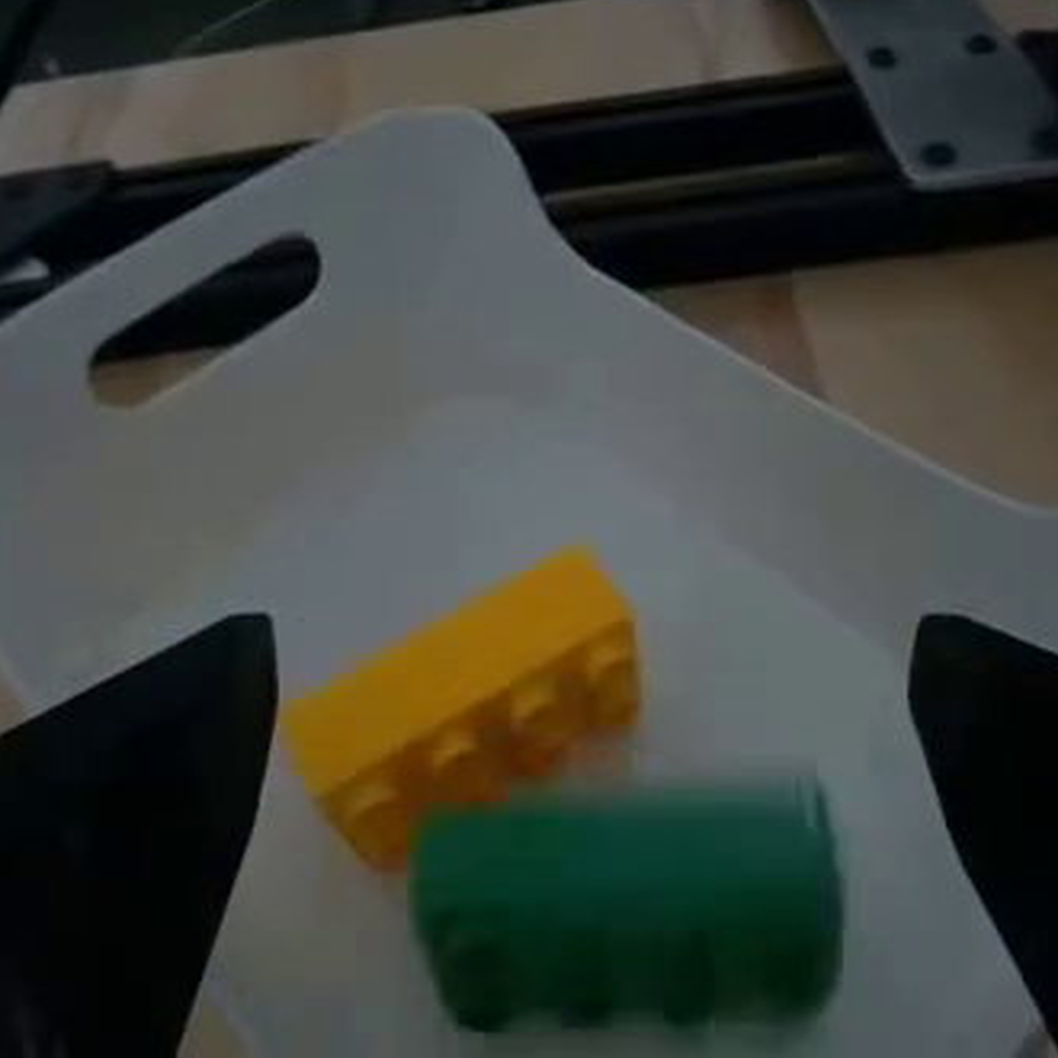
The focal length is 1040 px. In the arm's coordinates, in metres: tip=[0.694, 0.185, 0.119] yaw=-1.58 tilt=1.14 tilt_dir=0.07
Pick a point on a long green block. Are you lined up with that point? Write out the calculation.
Long green block: pixel (626, 905)
Going straight down, the gripper lands at: (651, 867)
Gap right in the picture ≈ -0.003 m
Gap up in the picture ≈ -0.004 m
Picture right, in the arm's axes = (cos(yaw), sin(yaw)) = (cos(-1.58), sin(-1.58)) = (-0.009, -1.000)
Picture up, in the arm's axes = (-sin(yaw), cos(yaw)) = (1.000, -0.009)
Move = gap right × picture right + gap up × picture up = -0.003 × (-0.009, -1.000) + (-0.004) × (1.000, -0.009) = (-0.004, 0.003) m
New position = tip + move = (0.694, 0.185) + (-0.004, 0.003) = (0.690, 0.188) m
Length of the move = √((-0.004)² + 0.003²) = 0.005 m
Lined up (within 0.02 m)? 0.005 < 0.02, so yes
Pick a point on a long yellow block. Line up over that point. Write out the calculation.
Long yellow block: pixel (460, 703)
Going straight down, the gripper lands at: (651, 867)
Gap right in the picture ≈ -0.029 m
Gap up in the picture ≈ 0.034 m
Picture right, in the arm's axes = (cos(yaw), sin(yaw)) = (cos(-1.58), sin(-1.58)) = (-0.009, -1.000)
Picture up, in the arm's axes = (-sin(yaw), cos(yaw)) = (1.000, -0.009)
Move = gap right × picture right + gap up × picture up = -0.029 × (-0.009, -1.000) + 0.034 × (1.000, -0.009) = (0.034, 0.029) m
New position = tip + move = (0.694, 0.185) + (0.034, 0.029) = (0.728, 0.214) m
Length of the move = √(0.034² + 0.029²) = 0.045 m
Lined up already (within 0.02 m)? 0.045 ≥ 0.02, so no
